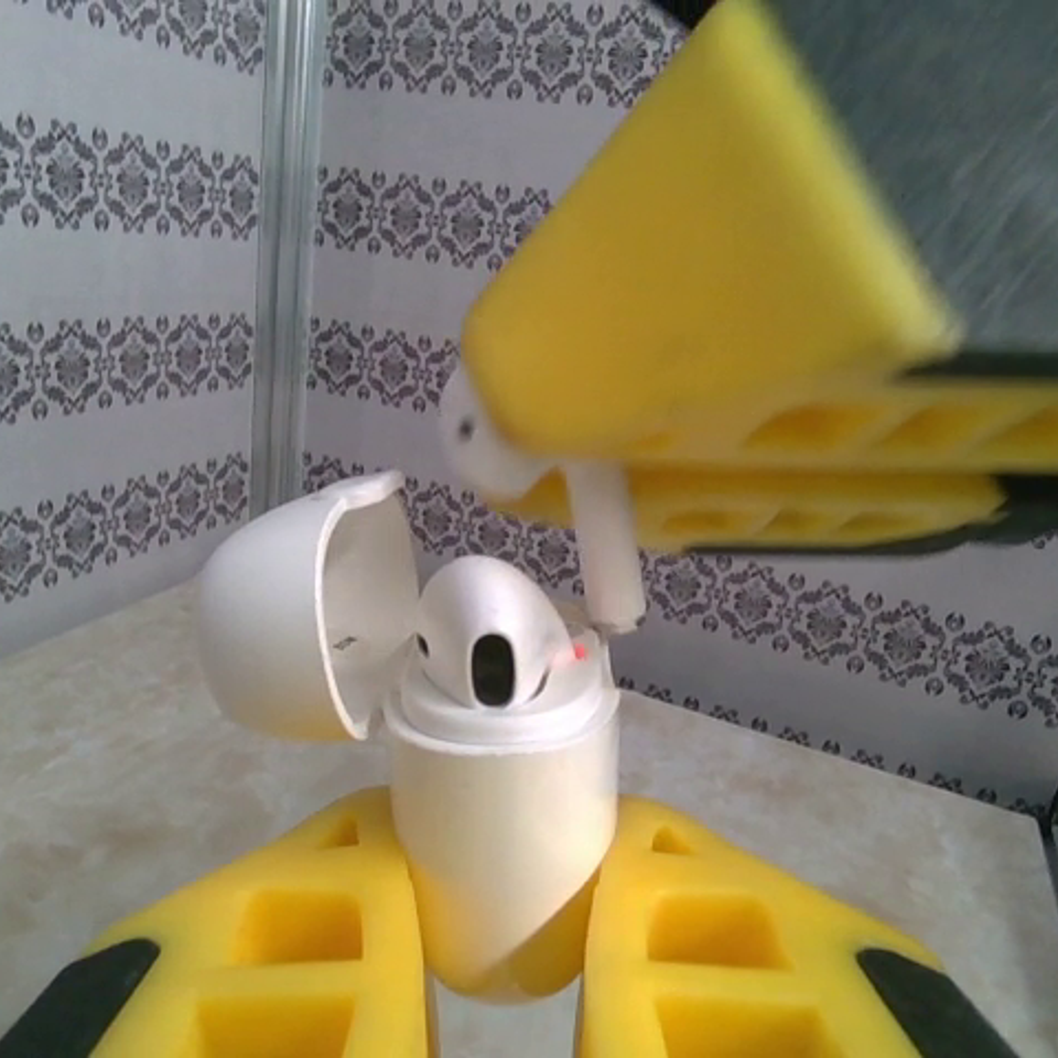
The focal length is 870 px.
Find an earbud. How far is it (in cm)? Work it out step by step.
Location: (492, 638)
Edge pixels: (437, 685), (533, 582)
Span in pixels = sqrt((533 - 437)^2 + (685 - 582)^2) = 141 px
True span: about 1.4 cm
Distance from the camera = focal length * true span / span in pixels = 870 * 1.4 / 141 = 8.6 cm
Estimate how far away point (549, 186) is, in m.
0.699
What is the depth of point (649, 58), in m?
0.642
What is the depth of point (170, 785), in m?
0.519
